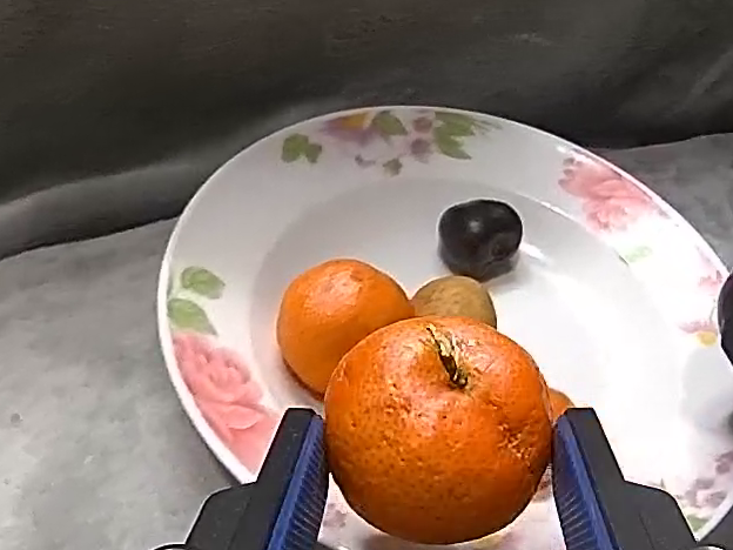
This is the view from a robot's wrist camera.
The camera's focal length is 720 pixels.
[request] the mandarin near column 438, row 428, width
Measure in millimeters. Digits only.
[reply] 37
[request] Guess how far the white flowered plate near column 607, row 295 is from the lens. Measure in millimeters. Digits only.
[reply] 242
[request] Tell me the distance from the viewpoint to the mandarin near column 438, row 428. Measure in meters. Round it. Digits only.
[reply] 0.11
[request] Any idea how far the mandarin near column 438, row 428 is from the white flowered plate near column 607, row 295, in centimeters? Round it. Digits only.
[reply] 15
